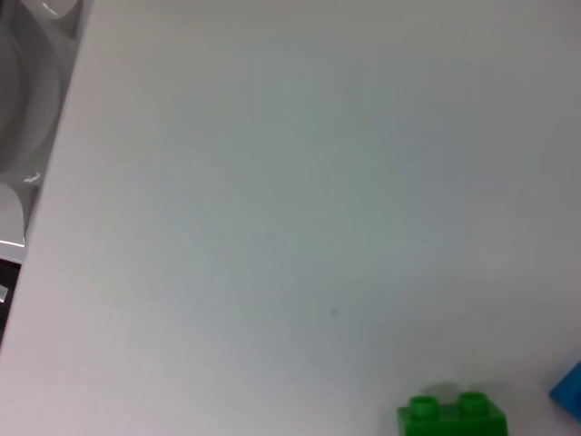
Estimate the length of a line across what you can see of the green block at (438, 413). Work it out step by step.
Physical size ≈ 3.2 cm
Edge pixels: (398, 413), (504, 413)
Size in pixels = 504 - 398 = 106 px
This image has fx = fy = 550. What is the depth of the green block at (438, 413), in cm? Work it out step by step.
Distance from the camera = focal length × physical size / size in pixels = 550 × 3.2 / 106 = 16.6 cm
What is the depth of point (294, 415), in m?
0.182
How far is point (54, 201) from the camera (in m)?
0.184
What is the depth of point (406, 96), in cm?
18.1
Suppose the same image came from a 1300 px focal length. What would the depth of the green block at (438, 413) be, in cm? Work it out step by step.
Distance from the camera = focal length × physical size / size in pixels = 1300 × 3.2 / 106 = 39.2 cm
